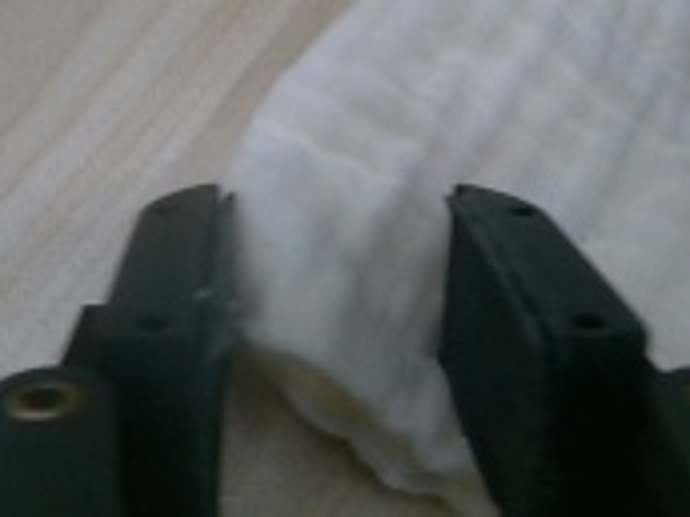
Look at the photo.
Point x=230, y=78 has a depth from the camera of 5.0 in.
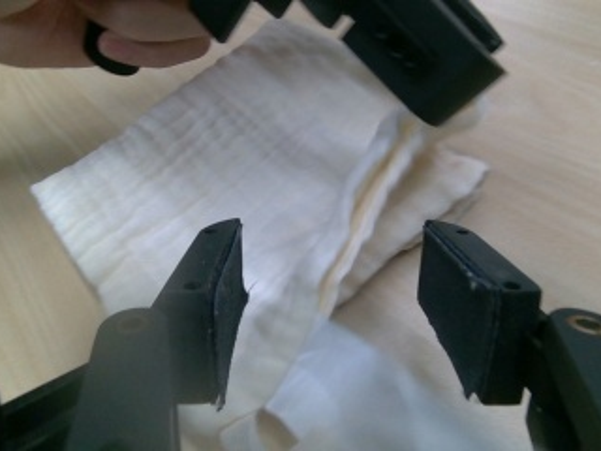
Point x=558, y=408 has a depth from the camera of 2.4 in.
